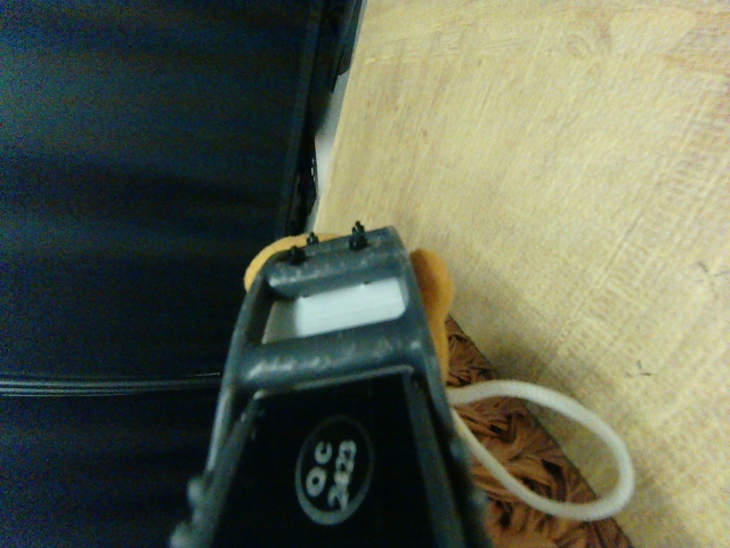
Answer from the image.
| point column 573, row 485 depth estimate | 142 mm. |
| point column 613, row 515 depth estimate | 133 mm. |
| Euclidean point column 573, row 485–point column 613, row 515 | 16 mm. |
